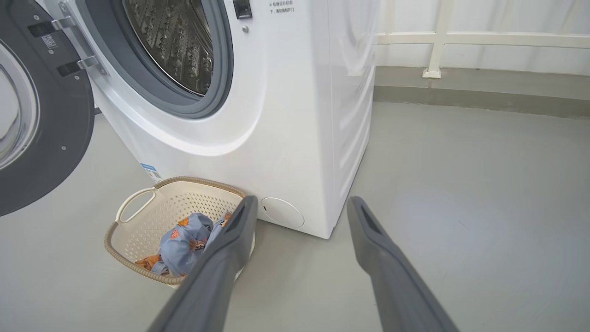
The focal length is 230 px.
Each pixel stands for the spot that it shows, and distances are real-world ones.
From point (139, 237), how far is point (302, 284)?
0.381 metres

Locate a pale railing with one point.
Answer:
[484, 38]

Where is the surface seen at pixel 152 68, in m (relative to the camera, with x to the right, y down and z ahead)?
(-0.307, -0.208, 0.482)

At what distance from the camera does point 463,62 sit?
1.003m

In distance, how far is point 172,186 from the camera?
1.854 ft

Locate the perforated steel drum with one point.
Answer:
(175, 41)

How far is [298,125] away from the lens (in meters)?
0.324

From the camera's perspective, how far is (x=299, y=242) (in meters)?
0.528

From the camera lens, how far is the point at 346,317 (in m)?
0.401

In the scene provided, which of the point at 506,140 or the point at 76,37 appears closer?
the point at 76,37

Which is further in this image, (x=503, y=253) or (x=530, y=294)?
(x=503, y=253)

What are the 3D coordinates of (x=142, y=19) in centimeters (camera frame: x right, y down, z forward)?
(-32.8, -31.2, 47.2)

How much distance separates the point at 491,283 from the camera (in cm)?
40.6

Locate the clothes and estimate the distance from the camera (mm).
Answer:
[184, 246], 465 mm

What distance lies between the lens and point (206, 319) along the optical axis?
0.052 metres

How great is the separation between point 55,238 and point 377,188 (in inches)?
37.17

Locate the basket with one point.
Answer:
(138, 230)

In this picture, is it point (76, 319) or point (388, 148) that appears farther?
point (388, 148)

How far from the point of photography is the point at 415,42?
36.25 inches

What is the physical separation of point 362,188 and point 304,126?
0.377 m

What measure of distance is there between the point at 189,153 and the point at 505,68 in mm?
1290
